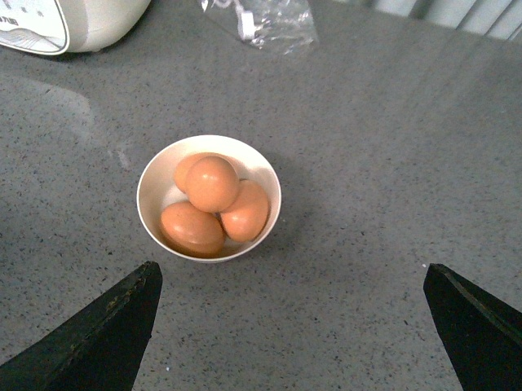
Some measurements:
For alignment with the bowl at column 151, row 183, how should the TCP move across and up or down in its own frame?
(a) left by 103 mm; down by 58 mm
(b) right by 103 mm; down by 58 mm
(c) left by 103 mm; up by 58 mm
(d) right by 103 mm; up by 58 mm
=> a
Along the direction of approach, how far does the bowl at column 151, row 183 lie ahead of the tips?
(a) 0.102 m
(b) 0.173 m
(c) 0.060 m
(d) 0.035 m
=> b
